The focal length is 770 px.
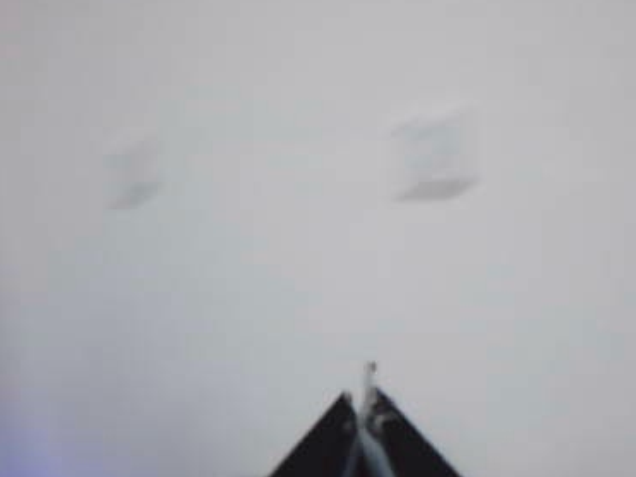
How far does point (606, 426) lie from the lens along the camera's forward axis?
82.3cm

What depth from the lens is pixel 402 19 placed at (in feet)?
2.919

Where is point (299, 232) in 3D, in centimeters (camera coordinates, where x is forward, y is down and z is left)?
(100.5, -0.8, 2.4)

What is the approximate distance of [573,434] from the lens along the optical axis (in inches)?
33.32

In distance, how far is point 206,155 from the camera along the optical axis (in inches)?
41.73

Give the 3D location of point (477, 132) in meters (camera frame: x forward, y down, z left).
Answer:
(0.856, -0.118, -0.178)

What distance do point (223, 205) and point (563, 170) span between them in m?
0.461

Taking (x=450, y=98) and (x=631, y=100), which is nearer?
(x=631, y=100)

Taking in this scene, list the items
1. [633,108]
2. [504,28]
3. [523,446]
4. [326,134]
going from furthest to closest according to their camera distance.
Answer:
[326,134] → [523,446] → [504,28] → [633,108]

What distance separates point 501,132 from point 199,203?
1.438 ft

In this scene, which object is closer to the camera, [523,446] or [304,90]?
[523,446]

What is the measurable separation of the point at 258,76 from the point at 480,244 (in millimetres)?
363

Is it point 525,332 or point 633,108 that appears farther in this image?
point 525,332

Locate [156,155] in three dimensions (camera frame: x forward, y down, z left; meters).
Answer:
(1.101, -0.116, 0.224)

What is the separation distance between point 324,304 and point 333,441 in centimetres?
89.5

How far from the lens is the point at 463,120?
864mm

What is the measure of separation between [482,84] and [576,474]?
1.473ft

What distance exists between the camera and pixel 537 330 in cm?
84.8

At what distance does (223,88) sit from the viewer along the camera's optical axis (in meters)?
1.032

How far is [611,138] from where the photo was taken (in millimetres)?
774

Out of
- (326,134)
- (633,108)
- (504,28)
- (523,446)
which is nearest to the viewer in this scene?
(633,108)

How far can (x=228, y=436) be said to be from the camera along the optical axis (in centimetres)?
113.9

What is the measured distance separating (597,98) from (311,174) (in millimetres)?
363
